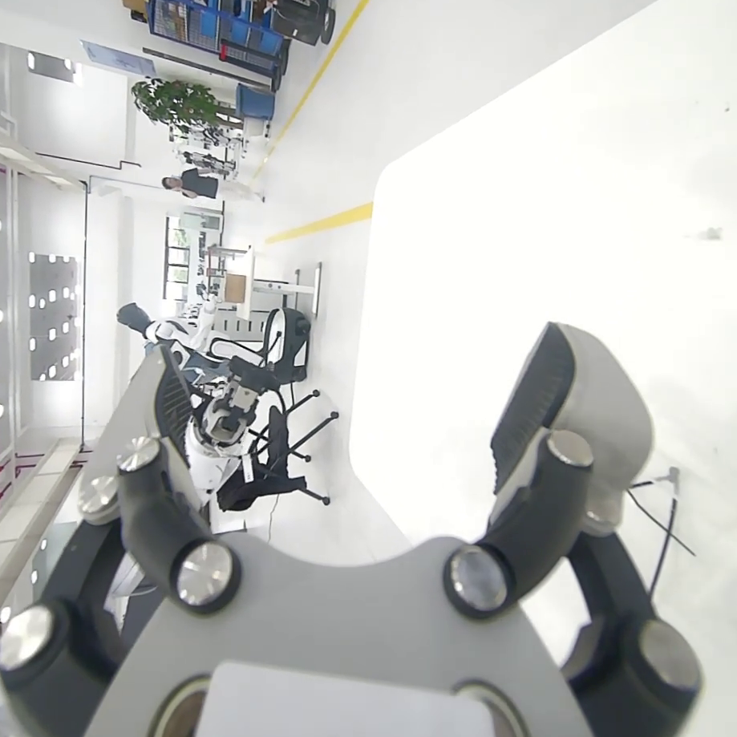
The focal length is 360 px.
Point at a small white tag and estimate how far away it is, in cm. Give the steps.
Position in the image: (266, 718)
Edges: (201, 717), (490, 717)
Apparent size = 490 - 201 = 289 px
Physical size ≈ 3.5 cm
Distance = focal length * physical size / apparent size = 360 * 3.5 / 289 = 4.4 cm
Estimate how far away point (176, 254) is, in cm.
635.3
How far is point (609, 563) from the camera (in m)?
0.070
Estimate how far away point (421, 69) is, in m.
1.789
